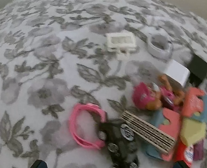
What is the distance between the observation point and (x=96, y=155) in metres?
0.172

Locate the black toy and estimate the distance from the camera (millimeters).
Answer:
[120, 146], 148 millimeters

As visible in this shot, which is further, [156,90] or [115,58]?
[115,58]

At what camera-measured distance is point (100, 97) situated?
0.726 ft

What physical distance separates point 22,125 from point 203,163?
0.284 meters

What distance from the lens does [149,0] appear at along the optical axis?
17.30 inches

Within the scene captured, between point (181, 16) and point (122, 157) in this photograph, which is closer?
point (122, 157)

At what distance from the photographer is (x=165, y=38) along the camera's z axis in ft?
0.881

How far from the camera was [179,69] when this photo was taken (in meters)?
0.223

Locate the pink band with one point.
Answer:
[86,125]

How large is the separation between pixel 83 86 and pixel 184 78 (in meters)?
0.162

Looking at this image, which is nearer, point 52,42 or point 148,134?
point 148,134

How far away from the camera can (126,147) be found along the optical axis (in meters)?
0.148

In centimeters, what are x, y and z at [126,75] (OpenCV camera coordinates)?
(3.7, -1.5, 24.5)

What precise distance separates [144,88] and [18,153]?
20.2 centimetres

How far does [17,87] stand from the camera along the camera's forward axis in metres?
0.238

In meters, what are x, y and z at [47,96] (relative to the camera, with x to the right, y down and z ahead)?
(-0.090, 0.017, 0.224)

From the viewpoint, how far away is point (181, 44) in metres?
0.300

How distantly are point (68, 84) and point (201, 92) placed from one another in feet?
0.711
